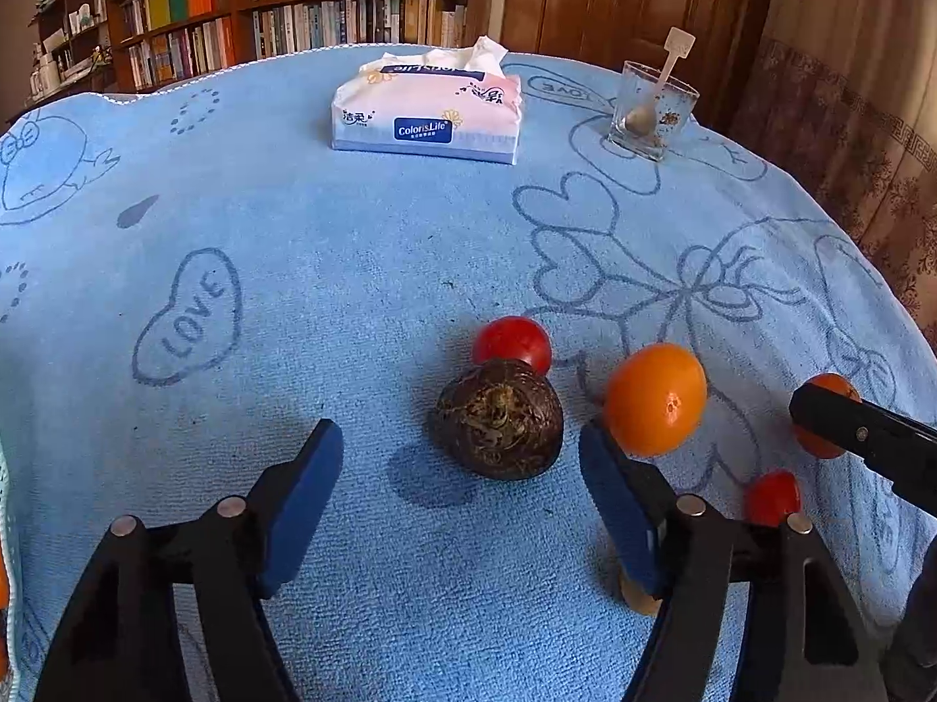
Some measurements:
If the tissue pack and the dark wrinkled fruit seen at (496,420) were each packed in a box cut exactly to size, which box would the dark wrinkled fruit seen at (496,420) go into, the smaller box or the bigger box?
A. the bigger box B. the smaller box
B. the smaller box
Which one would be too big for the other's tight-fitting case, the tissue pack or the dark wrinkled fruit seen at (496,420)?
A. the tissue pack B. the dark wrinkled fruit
A. the tissue pack
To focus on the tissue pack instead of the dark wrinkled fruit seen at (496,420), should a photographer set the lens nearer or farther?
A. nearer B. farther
B. farther
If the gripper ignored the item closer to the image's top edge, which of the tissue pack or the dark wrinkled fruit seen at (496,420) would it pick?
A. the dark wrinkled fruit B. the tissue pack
A. the dark wrinkled fruit
